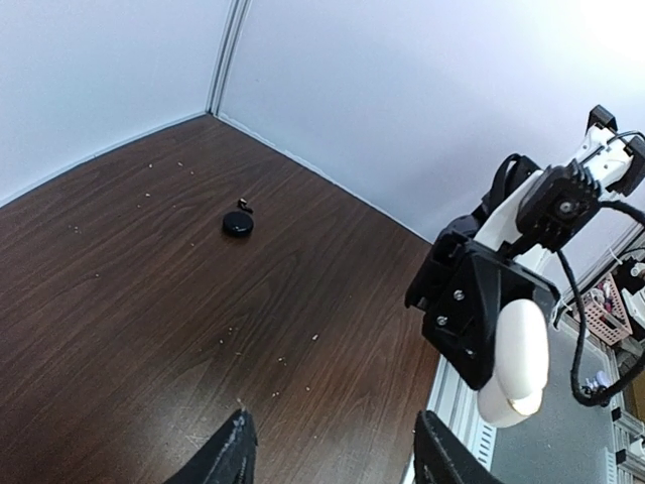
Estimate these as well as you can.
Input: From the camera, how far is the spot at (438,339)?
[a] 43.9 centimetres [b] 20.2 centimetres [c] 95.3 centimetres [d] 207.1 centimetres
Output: b
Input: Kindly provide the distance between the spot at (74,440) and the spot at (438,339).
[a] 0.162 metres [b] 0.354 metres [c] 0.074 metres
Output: b
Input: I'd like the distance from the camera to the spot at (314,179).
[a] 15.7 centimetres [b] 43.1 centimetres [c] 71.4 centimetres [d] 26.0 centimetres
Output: c
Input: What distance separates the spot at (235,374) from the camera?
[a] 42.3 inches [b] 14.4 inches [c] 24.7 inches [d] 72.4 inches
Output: b
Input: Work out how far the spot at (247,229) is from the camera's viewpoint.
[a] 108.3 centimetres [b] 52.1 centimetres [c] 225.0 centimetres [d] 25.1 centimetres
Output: b
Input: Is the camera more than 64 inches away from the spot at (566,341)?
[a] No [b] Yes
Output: a
